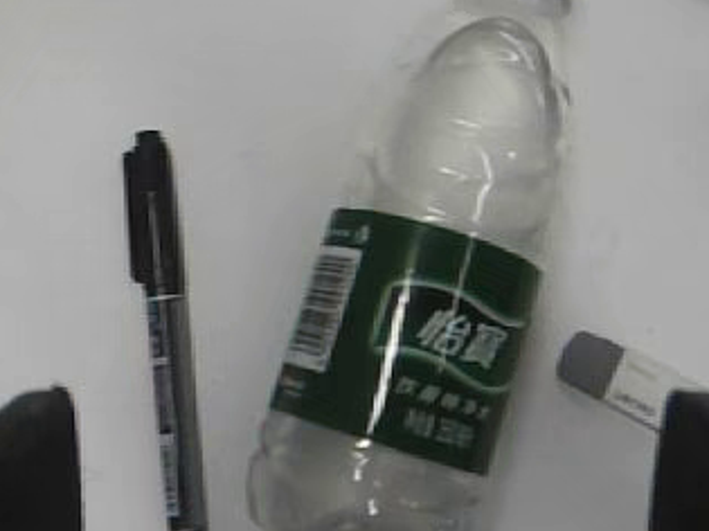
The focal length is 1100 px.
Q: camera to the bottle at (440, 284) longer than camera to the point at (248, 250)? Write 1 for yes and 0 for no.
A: 0
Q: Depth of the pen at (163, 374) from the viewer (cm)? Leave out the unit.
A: 30.8
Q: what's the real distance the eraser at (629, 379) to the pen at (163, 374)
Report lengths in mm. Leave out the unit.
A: 128
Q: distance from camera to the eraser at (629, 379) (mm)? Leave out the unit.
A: 311
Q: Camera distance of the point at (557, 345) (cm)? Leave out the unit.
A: 32.1
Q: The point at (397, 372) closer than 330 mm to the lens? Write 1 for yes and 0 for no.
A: 1
